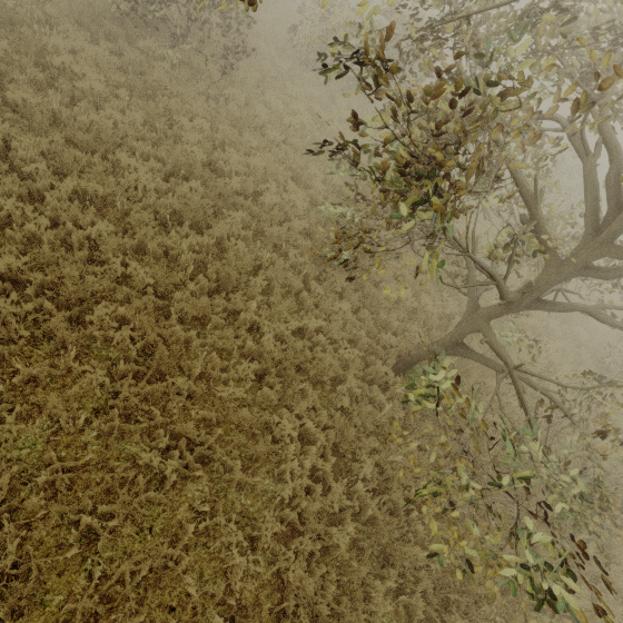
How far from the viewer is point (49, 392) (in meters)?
4.92

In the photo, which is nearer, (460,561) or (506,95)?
(506,95)

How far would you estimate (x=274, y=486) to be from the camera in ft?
17.3

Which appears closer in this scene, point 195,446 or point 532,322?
point 195,446

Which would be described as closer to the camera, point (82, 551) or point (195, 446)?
point (82, 551)

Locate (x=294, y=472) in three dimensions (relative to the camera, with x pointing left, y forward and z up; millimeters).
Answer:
(261, 5465, -2482)

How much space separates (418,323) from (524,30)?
23.0ft

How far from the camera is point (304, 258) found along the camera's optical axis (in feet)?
26.6

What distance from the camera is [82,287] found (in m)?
5.62

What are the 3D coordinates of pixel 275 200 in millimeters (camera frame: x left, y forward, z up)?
(870, 8710, 2683)

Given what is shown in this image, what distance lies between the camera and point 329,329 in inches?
291

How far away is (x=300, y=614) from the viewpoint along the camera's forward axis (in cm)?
465

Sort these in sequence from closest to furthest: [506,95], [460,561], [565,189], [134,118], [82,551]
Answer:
[506,95]
[460,561]
[82,551]
[134,118]
[565,189]

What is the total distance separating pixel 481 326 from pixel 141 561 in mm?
5421

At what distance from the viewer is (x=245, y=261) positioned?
6.97 meters

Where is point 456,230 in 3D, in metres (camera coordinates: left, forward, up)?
(-2.97, 7.21, 1.64)

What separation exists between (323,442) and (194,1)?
12350mm

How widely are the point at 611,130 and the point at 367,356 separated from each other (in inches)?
209

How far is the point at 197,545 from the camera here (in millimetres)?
4625

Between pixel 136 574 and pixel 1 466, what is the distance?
2.03 metres

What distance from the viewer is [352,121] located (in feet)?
10.1

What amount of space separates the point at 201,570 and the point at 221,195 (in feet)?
22.5

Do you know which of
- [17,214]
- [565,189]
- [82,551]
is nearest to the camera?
[82,551]
